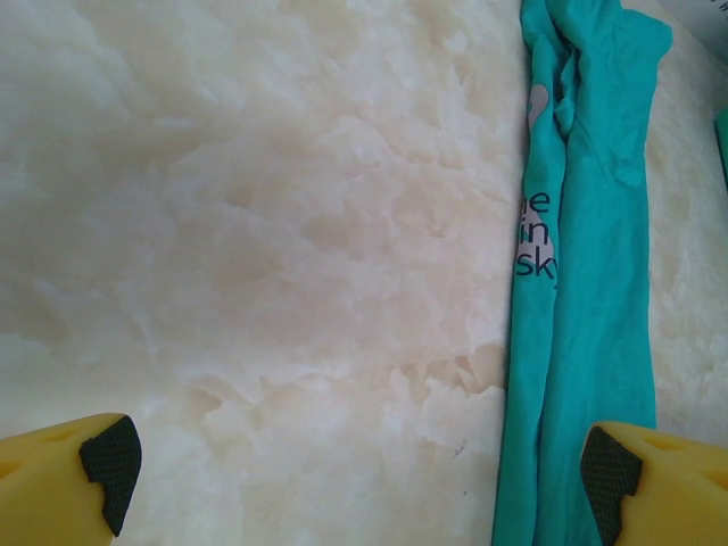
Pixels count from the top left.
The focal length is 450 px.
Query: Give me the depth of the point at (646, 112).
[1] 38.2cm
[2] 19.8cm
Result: 1
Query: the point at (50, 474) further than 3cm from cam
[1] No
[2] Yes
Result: 2
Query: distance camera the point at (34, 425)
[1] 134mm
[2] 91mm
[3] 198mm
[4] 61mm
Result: 1
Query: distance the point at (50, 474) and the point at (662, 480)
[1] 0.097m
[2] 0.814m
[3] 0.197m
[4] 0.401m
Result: 1
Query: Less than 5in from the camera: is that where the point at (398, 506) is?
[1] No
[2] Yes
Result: 1
